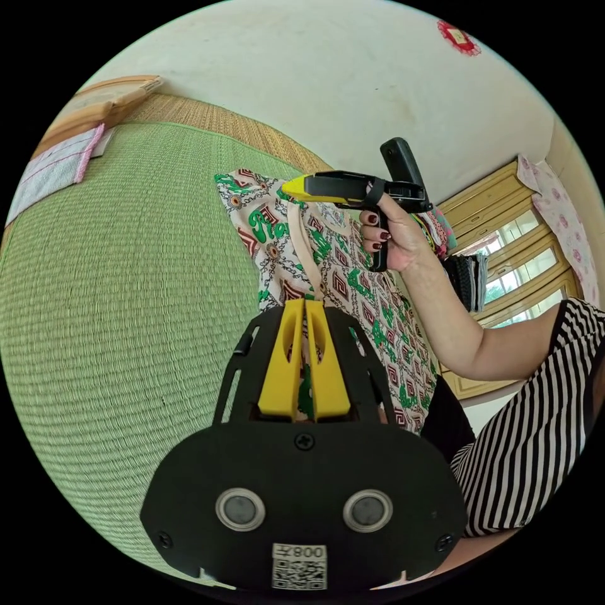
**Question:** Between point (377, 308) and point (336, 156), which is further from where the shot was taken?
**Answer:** point (336, 156)

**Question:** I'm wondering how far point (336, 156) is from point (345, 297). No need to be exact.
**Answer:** 86 cm

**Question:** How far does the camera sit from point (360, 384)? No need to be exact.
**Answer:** 7 cm

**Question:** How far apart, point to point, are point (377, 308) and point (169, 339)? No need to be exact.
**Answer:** 43 cm

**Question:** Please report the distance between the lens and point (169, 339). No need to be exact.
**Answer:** 13 cm

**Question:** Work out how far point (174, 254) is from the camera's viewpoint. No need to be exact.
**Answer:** 16 cm

